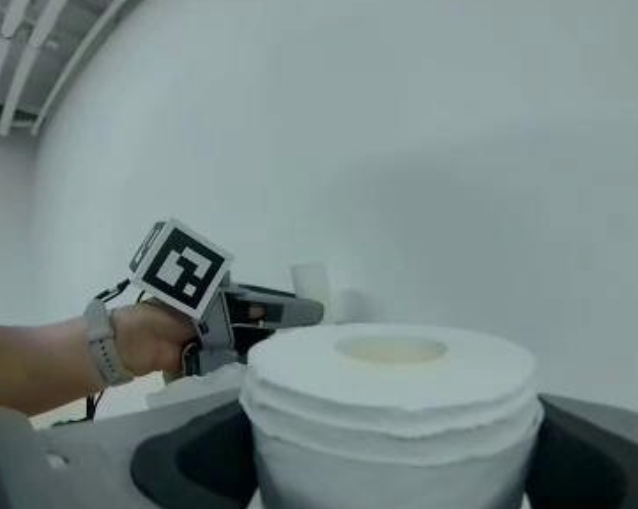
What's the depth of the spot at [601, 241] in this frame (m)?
0.227m.
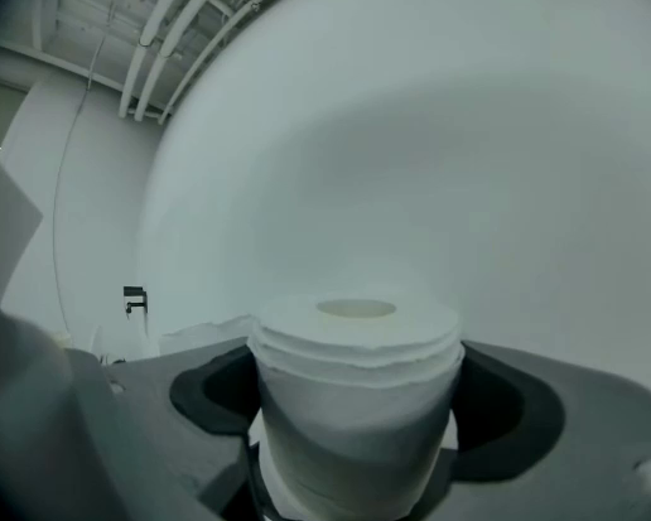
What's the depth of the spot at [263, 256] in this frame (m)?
0.222m.
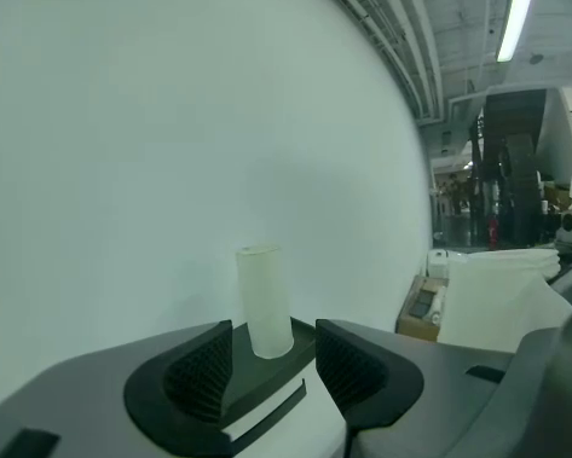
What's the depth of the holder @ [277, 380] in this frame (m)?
0.117m.
